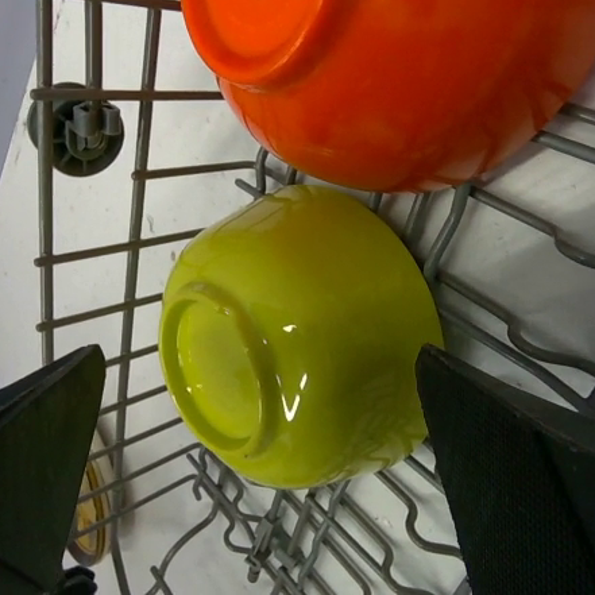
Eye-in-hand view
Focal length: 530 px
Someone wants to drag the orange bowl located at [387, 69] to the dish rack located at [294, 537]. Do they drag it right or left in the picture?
left
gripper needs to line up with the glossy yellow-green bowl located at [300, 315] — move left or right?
right
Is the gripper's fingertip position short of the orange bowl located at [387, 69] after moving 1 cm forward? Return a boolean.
true
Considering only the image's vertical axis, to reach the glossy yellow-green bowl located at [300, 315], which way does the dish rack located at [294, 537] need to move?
up
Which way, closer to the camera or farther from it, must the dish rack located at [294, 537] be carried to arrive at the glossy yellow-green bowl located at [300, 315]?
closer
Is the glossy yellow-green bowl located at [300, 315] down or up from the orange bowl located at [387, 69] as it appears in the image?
down
